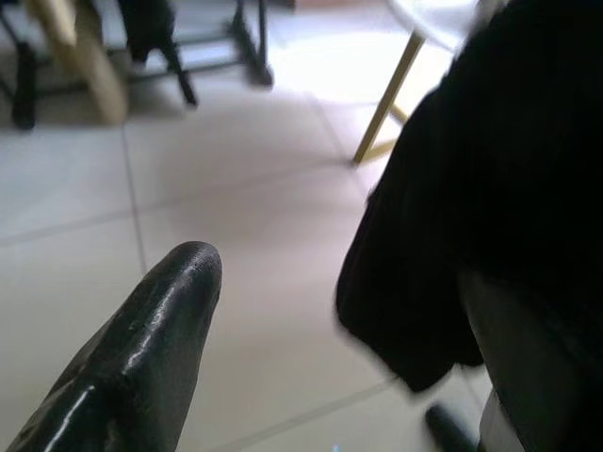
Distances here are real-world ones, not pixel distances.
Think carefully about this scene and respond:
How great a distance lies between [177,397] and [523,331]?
0.221 ft

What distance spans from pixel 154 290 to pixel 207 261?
0.020 m

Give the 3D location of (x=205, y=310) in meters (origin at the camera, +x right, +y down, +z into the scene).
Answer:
(-0.022, 0.018, 0.087)

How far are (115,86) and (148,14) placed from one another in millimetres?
193

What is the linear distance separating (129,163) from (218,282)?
975mm

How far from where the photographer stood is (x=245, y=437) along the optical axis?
71.8cm

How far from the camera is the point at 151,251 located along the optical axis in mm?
856

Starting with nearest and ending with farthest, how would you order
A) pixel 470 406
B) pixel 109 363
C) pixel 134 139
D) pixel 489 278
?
pixel 109 363 < pixel 489 278 < pixel 470 406 < pixel 134 139

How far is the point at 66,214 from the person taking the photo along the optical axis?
879mm

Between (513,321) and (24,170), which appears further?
(24,170)

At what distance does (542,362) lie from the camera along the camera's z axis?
0.219 feet

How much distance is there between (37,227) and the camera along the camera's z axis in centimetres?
86.0

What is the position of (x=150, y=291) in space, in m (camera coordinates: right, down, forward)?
(-0.029, 0.011, 0.071)

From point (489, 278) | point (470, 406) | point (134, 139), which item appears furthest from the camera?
point (134, 139)

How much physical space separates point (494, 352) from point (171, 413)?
67 millimetres

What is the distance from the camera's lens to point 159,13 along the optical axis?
0.875 meters

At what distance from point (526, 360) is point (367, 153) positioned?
99.4 cm

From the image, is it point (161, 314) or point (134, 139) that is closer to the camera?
point (161, 314)

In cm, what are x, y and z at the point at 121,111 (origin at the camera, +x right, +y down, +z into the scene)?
(-48.3, -32.1, 99.4)

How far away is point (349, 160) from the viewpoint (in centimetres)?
104.5

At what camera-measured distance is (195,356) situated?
82 mm

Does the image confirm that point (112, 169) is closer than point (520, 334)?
No

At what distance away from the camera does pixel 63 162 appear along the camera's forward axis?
3.089 ft
